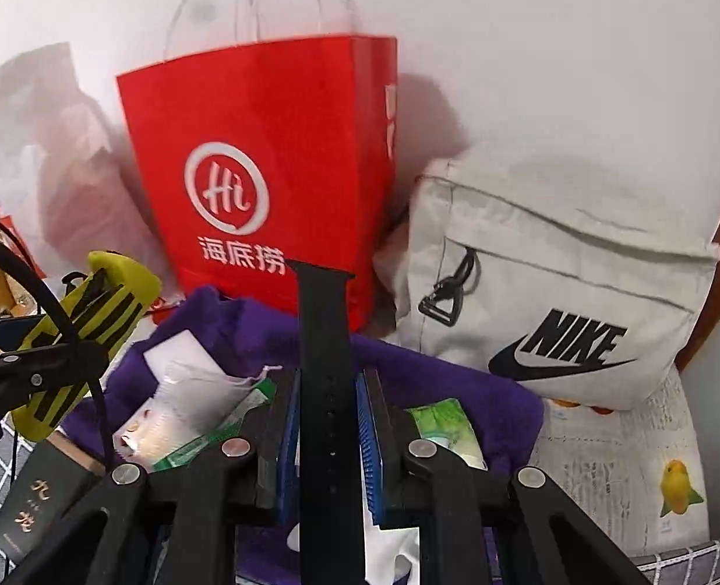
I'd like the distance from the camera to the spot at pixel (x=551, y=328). Around 10.1 inches.
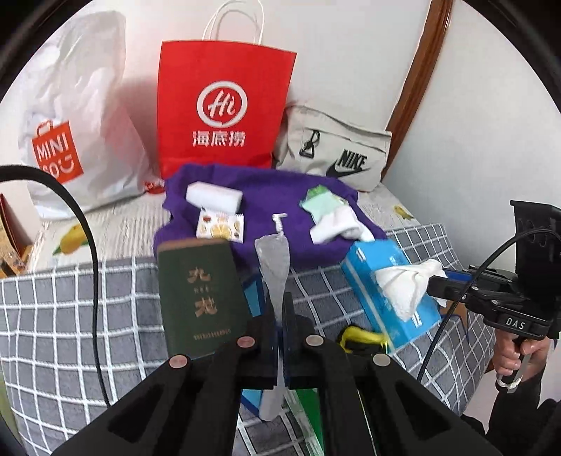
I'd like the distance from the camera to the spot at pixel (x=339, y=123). Around 16.5 inches.
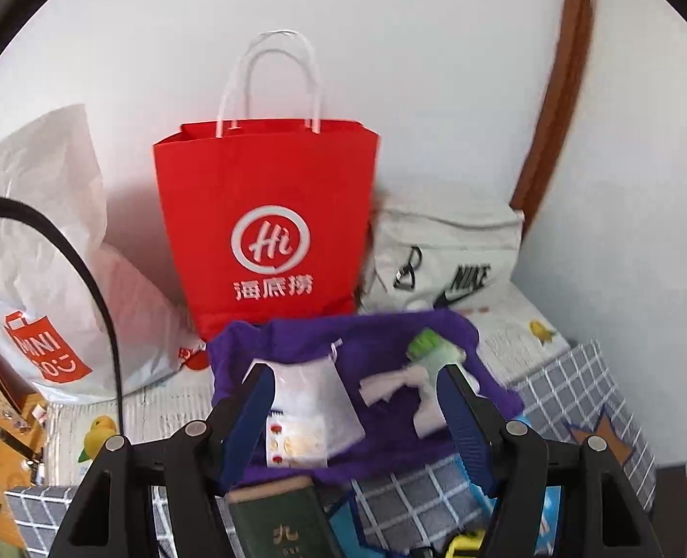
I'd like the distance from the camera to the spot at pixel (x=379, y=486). Around 10.3 inches.
